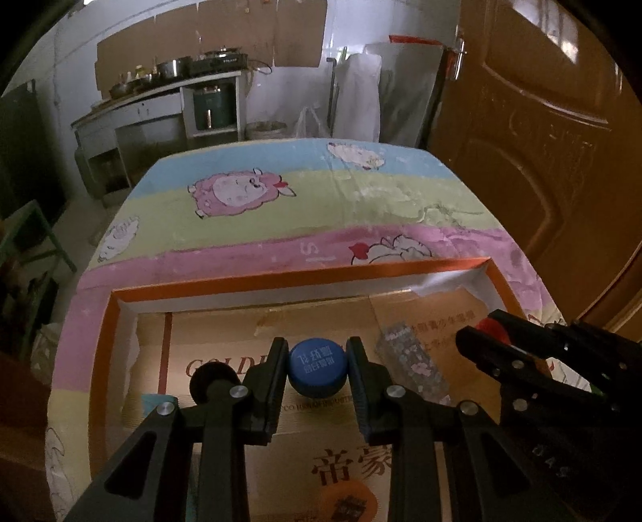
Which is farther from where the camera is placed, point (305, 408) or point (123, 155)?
point (123, 155)

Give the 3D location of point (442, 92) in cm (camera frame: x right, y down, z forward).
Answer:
(49.0, -74.4, 66.9)

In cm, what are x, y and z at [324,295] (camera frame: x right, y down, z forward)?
(0.4, 1.0, 17.0)

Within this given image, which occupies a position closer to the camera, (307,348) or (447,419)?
(447,419)

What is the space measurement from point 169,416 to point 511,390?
0.133m

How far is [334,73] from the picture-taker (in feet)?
4.276

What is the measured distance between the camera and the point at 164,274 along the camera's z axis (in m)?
0.181

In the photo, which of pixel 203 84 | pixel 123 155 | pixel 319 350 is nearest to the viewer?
pixel 319 350

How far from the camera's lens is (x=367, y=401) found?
0.076 meters

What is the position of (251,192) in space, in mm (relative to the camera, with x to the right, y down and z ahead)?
(-77, -101, 264)

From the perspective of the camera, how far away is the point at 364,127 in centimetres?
106.3

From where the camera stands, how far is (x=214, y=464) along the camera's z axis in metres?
0.045

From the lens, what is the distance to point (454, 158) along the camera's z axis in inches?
27.93

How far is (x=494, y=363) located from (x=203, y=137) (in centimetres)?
163.3

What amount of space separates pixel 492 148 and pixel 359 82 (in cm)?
74.7

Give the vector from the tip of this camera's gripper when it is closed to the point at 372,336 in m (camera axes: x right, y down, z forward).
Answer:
(0.036, 0.002, 0.029)

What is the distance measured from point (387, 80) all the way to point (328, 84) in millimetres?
455

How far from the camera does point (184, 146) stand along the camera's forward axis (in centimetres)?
132.1

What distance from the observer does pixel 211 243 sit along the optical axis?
0.681 feet

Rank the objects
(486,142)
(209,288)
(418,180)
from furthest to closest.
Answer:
(486,142), (418,180), (209,288)

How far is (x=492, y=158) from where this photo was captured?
0.524m

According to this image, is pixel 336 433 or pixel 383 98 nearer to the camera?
pixel 336 433

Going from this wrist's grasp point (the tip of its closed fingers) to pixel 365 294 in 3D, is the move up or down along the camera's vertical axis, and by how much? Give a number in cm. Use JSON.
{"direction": "up", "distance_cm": 2.5}

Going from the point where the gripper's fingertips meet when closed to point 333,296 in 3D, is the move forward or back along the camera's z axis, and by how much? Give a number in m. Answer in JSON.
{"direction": "forward", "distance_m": 0.042}

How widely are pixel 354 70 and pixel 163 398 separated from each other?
52.47 inches

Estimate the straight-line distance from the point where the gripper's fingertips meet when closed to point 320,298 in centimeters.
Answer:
4.7

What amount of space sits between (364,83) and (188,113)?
39.27 inches
